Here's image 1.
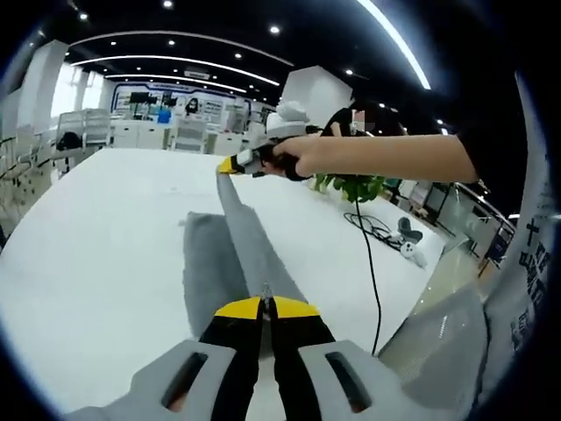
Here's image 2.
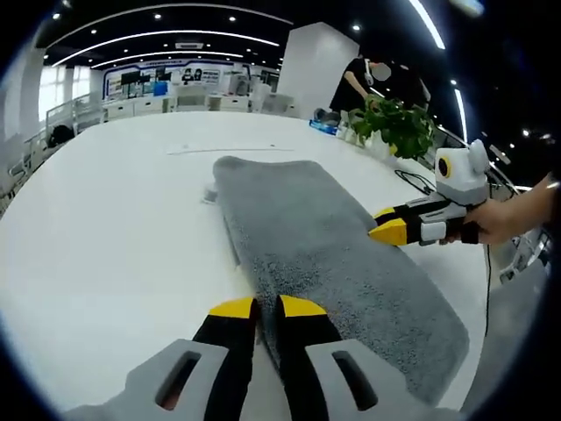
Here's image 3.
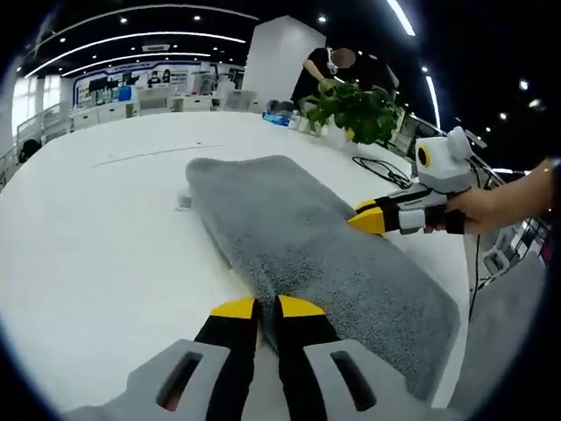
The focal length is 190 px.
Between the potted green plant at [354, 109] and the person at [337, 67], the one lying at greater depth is the person.
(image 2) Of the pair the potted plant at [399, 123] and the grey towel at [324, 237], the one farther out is the potted plant.
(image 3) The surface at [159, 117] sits 59.9 centimetres from the camera.
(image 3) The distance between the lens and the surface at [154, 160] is 26.5 centimetres.
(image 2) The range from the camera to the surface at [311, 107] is 269.5 centimetres.
